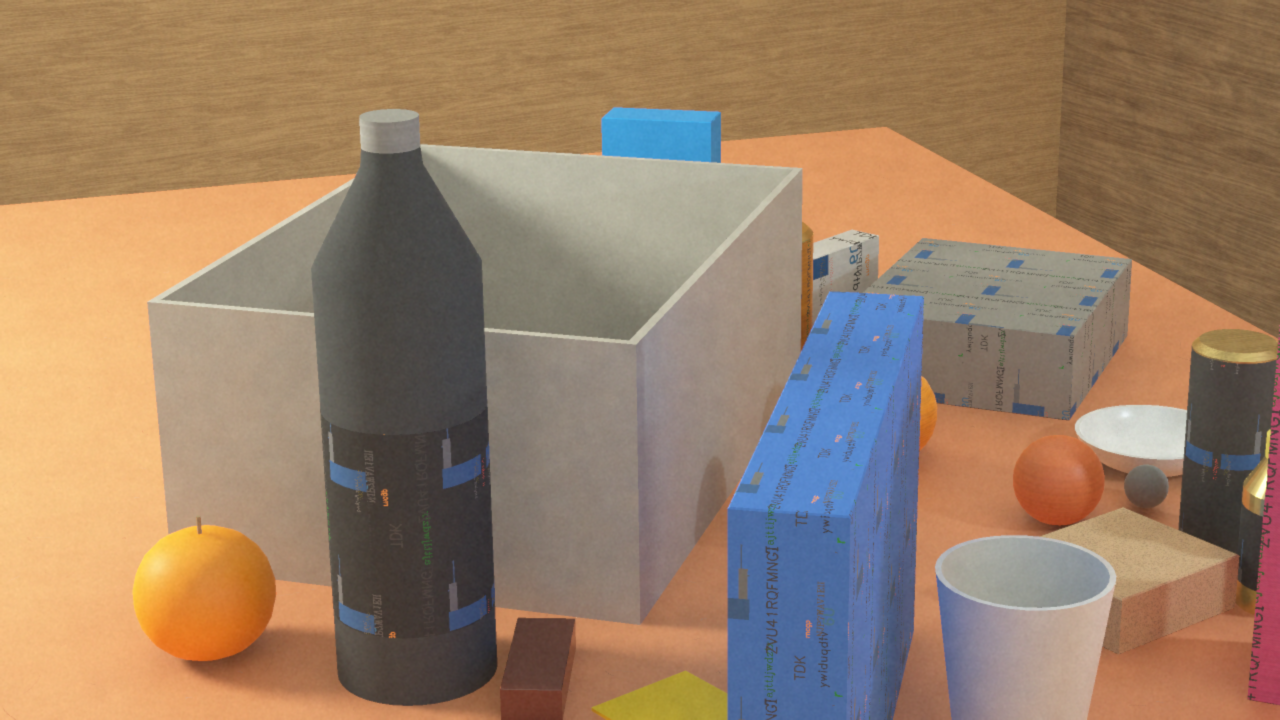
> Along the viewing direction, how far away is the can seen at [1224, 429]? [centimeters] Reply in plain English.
Approximately 131 cm.
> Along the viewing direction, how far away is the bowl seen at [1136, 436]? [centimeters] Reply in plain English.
Close to 152 cm.
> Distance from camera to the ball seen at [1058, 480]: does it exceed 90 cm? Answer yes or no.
Yes.
